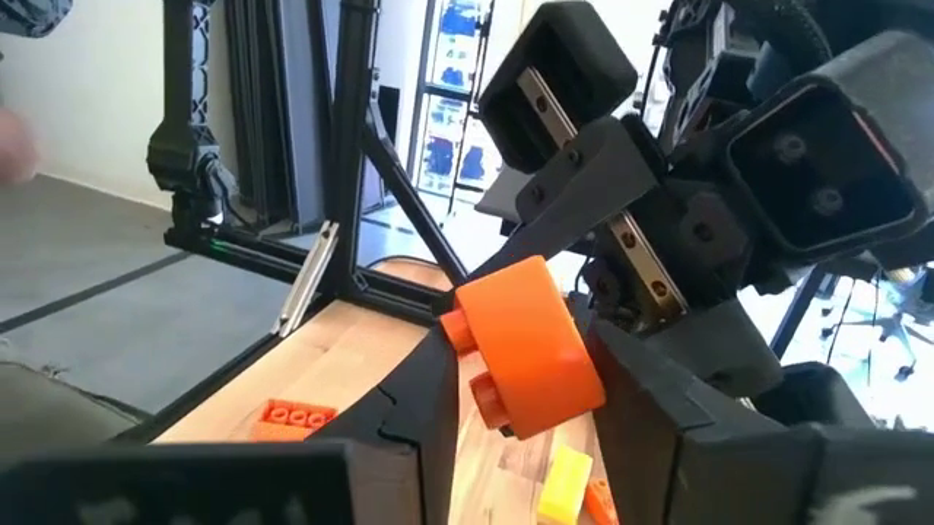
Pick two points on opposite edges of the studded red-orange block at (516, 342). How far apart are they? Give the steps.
Real size ≈ 3.2 cm
Endpoints: (487, 276), (553, 426)
Size in the image = √((553 - 487)² + (426 - 276)²) = 164 px
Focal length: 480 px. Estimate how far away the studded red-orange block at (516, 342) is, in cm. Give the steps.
Distance = focal length · real size / size in the image = 480 · 3.2 / 164 = 9.4 cm
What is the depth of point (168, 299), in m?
2.022
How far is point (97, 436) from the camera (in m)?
0.375
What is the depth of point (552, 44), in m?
0.174
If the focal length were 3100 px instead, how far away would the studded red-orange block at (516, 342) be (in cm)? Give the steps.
Distance = focal length · real size / size in the image = 3100 · 3.2 / 164 = 60.5 cm
